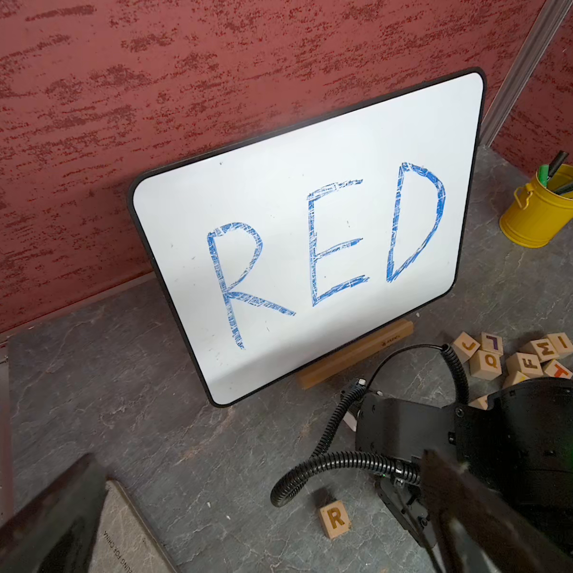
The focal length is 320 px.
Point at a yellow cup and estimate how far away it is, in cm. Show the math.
Location: (540, 211)
Edges: (527, 183), (563, 227)
Size in the image = √((563 − 527)² + (227 − 183)²) = 57 px
Physical size ≈ 9.8 cm
Distance = focal length × physical size / size in the image = 320 × 9.8 / 57 = 55.0 cm
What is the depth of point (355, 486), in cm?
42.6
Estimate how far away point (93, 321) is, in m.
0.565
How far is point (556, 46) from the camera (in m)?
0.645
